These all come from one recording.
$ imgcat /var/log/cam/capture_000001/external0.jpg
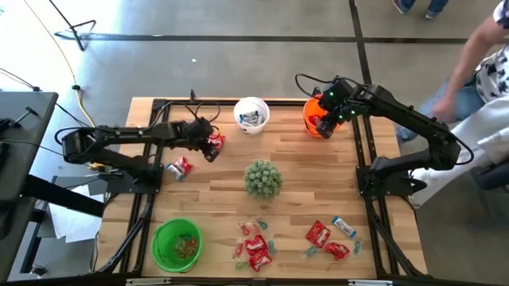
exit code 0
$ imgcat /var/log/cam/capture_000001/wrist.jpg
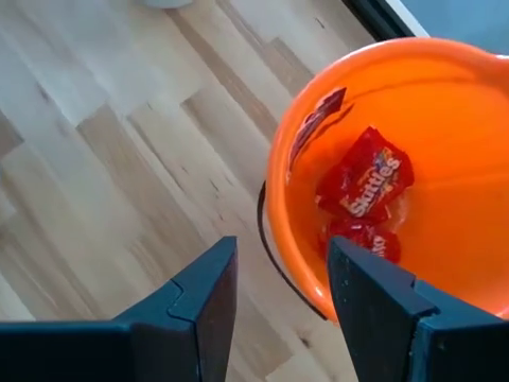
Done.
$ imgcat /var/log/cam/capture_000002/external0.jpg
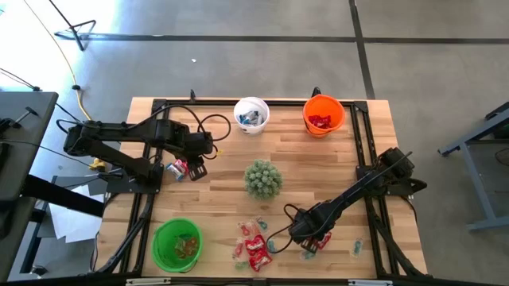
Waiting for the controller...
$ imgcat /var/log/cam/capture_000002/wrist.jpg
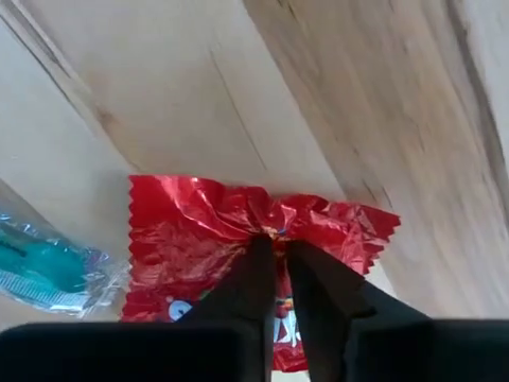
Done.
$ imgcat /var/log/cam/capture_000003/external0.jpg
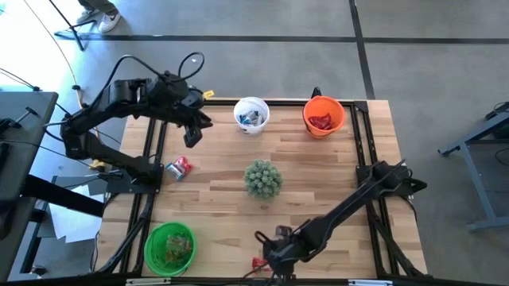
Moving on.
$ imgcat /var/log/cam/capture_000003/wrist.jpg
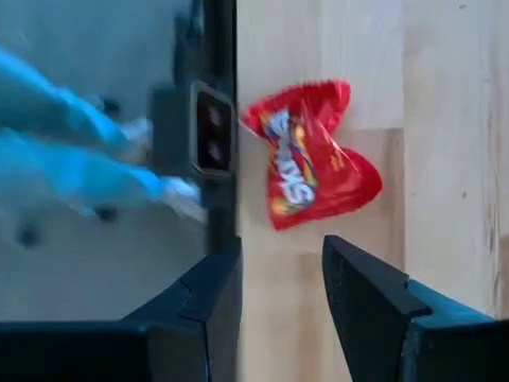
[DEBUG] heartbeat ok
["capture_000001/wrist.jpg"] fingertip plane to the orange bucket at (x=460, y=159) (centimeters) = 14
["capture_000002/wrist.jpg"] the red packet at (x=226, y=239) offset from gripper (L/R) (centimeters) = left 2
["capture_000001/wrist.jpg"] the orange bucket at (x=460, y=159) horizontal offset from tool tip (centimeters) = right 14
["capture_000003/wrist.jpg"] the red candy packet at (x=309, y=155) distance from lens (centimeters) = 18
